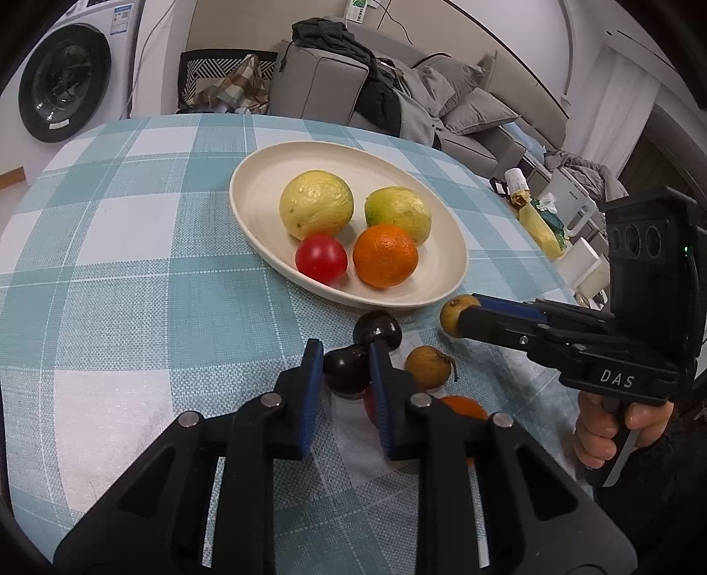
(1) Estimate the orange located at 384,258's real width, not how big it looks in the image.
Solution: 3.9 cm
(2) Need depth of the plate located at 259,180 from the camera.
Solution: 20.6 cm
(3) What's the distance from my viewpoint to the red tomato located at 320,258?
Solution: 14.7 cm
